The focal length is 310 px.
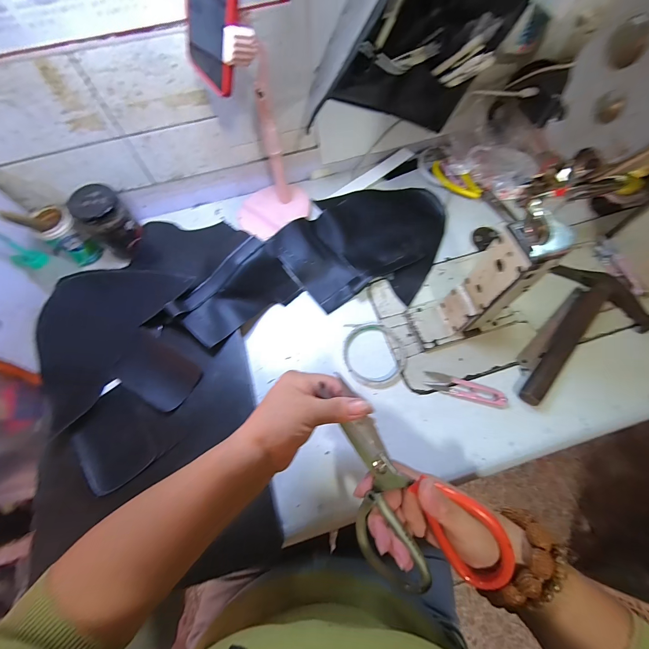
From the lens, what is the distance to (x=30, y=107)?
0.374m

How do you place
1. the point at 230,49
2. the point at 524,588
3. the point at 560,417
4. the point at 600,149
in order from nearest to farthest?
the point at 600,149, the point at 524,588, the point at 230,49, the point at 560,417

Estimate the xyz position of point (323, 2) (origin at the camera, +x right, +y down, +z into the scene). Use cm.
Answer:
(-0.1, -38.1, 36.3)

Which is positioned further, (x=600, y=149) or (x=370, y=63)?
(x=370, y=63)

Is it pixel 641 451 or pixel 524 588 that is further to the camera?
pixel 641 451

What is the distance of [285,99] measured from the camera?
1.433 feet

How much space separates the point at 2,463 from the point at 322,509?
0.376m

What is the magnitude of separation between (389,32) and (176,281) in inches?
16.55

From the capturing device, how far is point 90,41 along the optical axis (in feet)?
1.112

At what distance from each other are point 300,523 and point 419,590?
0.455ft

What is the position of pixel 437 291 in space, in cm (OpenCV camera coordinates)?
(16.8, -4.9, 45.6)

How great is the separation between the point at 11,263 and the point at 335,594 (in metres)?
0.584

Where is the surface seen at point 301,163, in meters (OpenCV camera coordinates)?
(-0.039, -0.279, 0.531)

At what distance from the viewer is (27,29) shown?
0.317 metres

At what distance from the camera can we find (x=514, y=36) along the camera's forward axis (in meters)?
0.437

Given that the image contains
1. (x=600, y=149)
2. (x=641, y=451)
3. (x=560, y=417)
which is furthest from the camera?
(x=641, y=451)

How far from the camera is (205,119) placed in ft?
1.432

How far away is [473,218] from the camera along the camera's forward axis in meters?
0.504

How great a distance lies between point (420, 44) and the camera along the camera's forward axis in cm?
39.3

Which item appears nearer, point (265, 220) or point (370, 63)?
point (370, 63)

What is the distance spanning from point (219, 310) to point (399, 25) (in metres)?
0.429

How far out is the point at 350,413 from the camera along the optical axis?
255 millimetres

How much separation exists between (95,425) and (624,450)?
147.1 centimetres
